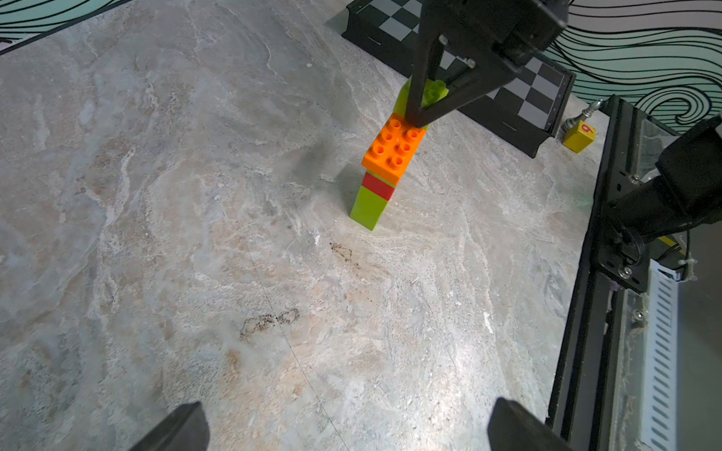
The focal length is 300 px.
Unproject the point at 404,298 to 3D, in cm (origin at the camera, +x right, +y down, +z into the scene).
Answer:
(4.5, 7.3, 31.4)

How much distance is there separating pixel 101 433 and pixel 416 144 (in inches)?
12.77

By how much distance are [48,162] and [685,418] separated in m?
0.712

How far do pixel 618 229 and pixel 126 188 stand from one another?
605 millimetres

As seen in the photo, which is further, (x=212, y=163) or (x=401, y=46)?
(x=401, y=46)

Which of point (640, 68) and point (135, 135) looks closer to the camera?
point (135, 135)

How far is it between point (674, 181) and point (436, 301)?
12.23 inches

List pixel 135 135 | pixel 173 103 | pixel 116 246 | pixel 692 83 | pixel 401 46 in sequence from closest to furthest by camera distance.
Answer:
pixel 116 246 < pixel 135 135 < pixel 173 103 < pixel 401 46 < pixel 692 83

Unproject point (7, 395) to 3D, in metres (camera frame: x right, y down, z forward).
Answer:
(-0.266, 0.119, 0.203)

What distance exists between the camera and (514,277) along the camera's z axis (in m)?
0.360

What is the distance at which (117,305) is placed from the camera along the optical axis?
0.248 meters

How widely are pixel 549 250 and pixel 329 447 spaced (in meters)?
0.341

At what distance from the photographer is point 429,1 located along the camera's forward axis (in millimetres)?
192

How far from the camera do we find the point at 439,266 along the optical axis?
1.125 ft

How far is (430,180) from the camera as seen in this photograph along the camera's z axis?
40.0 centimetres

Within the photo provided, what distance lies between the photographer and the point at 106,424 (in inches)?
8.23

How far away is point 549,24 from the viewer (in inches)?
6.53

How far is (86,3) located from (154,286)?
1.388 ft

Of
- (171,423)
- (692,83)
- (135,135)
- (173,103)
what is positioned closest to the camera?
(171,423)

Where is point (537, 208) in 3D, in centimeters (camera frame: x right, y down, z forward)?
(24.1, -2.1, 42.4)

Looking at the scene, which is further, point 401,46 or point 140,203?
point 401,46

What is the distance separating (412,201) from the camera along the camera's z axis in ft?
1.235

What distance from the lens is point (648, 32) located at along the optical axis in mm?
549
